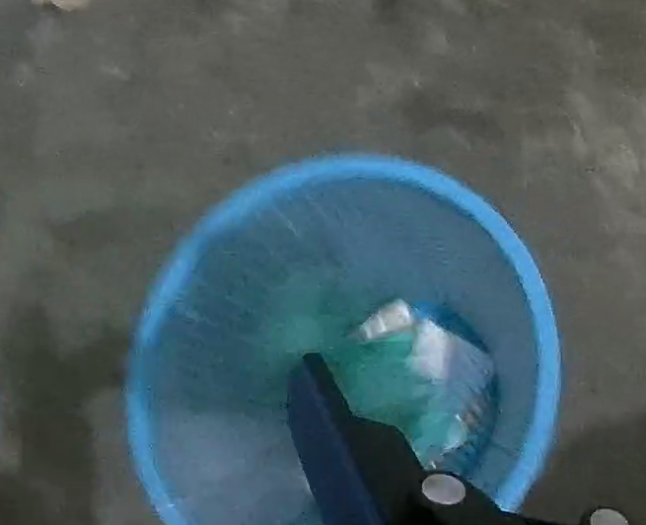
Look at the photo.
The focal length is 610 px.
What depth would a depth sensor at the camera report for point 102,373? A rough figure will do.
~62 cm.
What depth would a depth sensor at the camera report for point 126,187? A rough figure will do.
~69 cm.
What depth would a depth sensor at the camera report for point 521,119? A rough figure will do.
~54 cm.
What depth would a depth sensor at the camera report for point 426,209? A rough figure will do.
~35 cm.
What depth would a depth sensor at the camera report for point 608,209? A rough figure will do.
~49 cm.
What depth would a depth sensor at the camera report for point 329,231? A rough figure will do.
~40 cm.
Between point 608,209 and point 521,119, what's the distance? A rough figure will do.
~12 cm.
